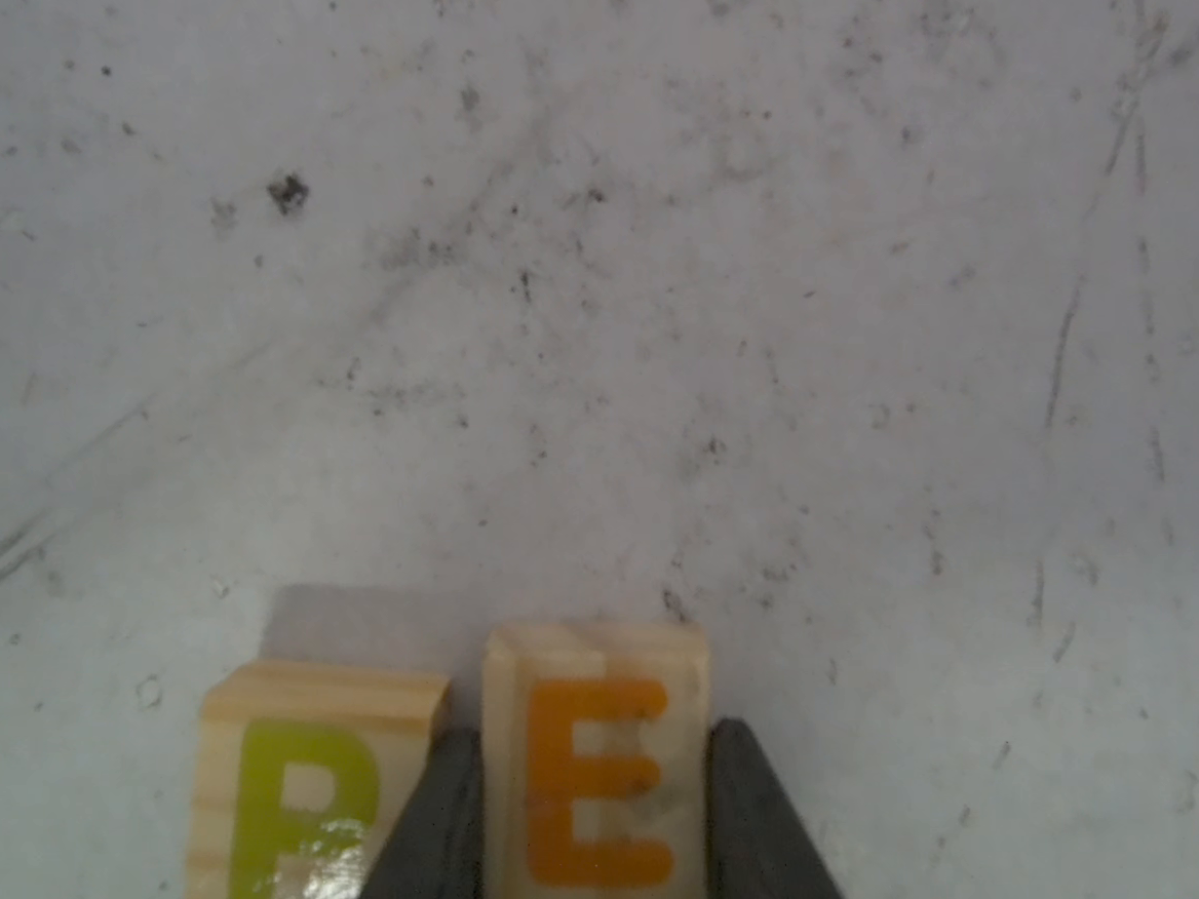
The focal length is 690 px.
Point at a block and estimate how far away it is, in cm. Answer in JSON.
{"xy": [597, 694], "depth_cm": 8.8}
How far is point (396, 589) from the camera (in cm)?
10.3
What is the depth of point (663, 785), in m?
0.09
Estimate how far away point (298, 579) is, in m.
0.10
